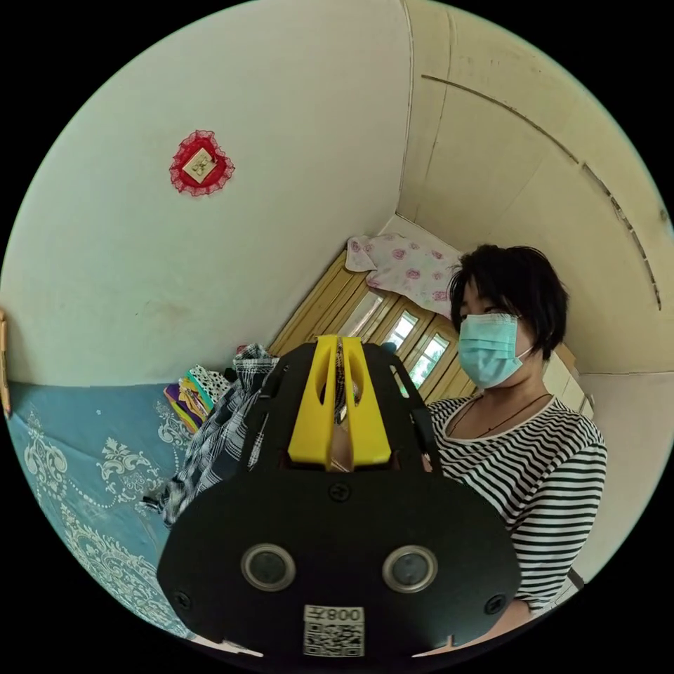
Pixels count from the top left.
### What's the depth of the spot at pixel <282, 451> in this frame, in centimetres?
Looks like 6.2 centimetres.

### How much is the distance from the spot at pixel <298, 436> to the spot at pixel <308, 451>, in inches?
Estimated: 0.3 inches.

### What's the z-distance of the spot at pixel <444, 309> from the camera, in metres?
Roughly 1.624 metres from the viewpoint.

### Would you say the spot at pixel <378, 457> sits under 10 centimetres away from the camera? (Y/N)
Y

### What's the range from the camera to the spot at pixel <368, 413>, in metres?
About 0.076 metres.

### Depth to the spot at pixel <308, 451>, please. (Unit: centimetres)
Maybe 6.3 centimetres.

